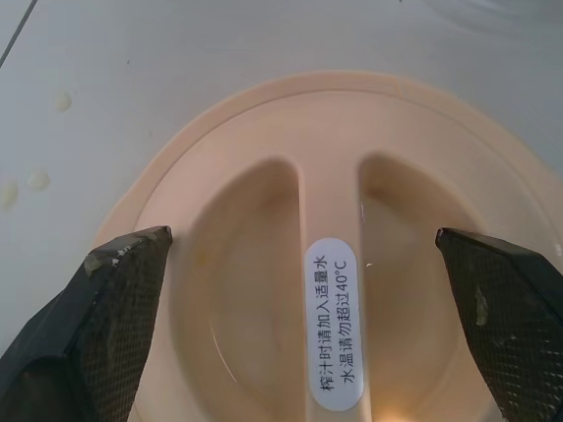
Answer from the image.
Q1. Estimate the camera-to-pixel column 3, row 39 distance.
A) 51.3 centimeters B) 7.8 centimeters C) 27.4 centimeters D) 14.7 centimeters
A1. D

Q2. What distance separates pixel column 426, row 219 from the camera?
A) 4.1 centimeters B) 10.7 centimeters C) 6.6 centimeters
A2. B

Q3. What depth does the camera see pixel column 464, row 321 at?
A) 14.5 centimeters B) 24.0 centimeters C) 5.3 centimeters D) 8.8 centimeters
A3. D

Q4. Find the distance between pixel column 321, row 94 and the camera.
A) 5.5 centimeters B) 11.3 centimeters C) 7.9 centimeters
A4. B

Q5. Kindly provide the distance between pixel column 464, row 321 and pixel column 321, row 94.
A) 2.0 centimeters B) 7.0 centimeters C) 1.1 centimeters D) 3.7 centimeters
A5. B

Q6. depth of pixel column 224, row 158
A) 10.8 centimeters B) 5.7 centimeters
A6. A

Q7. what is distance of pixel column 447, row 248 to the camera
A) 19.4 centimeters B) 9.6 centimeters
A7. B

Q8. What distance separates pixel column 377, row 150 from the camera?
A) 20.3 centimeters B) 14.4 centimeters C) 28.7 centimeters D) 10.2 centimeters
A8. D

